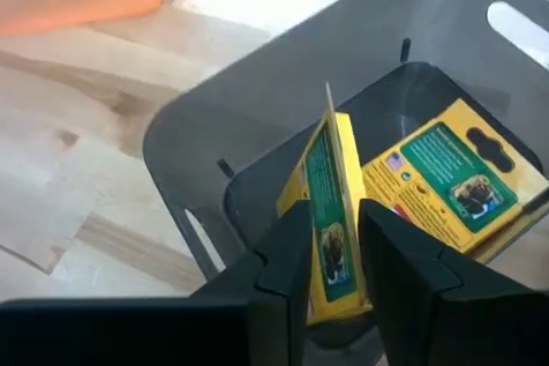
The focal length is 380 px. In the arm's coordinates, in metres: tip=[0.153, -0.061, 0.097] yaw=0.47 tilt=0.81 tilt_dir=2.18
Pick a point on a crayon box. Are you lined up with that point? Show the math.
Crayon box: pixel (332, 218)
Spot straight below the gripper: (343, 222)
Offset right in the picture ~ -0.004 m
Offset up in the picture ~ 0.003 m
Picture right, in the arm's axes = (cos(yaw), sin(yaw)) = (cos(0.47), sin(0.47)) = (0.892, 0.453)
Picture up, in the arm's axes = (-sin(yaw), cos(yaw)) = (-0.453, 0.892)
Move = offset right * picture right + offset up * picture up = -0.004 * (0.892, 0.453) + 0.003 * (-0.453, 0.892) = (-0.005, 0.001) m
New position = tip + move = (0.153, -0.061) + (-0.005, 0.001) = (0.148, -0.060) m
Length of the move = sqrt((-0.005)**2 + 0.001**2) = 0.005 m
Lined up (within 0.02 m)? 0.005 < 0.02, so yes
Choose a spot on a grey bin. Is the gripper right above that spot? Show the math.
Grey bin: pixel (273, 140)
Spot straight below the gripper: (343, 222)
Offset right in the picture ~ -0.047 m
Offset up in the picture ~ 0.081 m
Picture right, in the arm's axes = (cos(yaw), sin(yaw)) = (cos(0.47), sin(0.47)) = (0.892, 0.453)
Picture up, in the arm's axes = (-sin(yaw), cos(yaw)) = (-0.453, 0.892)
Move = offset right * picture right + offset up * picture up = -0.047 * (0.892, 0.453) + 0.081 * (-0.453, 0.892) = (-0.079, 0.051) m
New position = tip + move = (0.153, -0.061) + (-0.079, 0.051) = (0.074, -0.010) m
Length of the move = sqrt((-0.079)**2 + 0.051**2) = 0.094 m
Lined up (within 0.02 m)? 0.094 >= 0.02, so no
